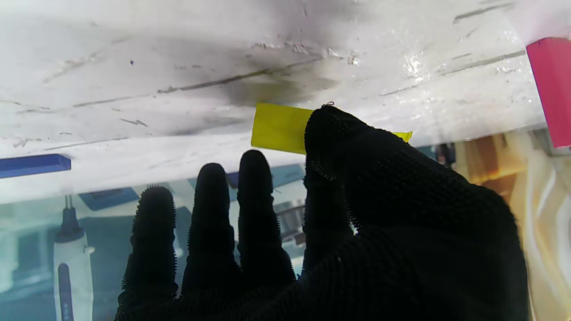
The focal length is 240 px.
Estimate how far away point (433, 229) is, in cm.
5.4
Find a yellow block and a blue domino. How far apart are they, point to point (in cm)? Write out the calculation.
Yellow block: pixel (280, 121), depth ~ 11.0 cm
Blue domino: pixel (28, 165), depth ~ 12.5 cm
Gap in the image plane ~ 13.2 cm
Depth gap = 12.5 - 11.0 = 1.5 cm
Straight-line distance = sqrt(gap in the image plane**2 + depth gap**2) = sqrt(13.2**2 + 1.5**2) = 13.3 cm
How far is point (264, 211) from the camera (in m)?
0.118
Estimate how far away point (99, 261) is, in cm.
44.2
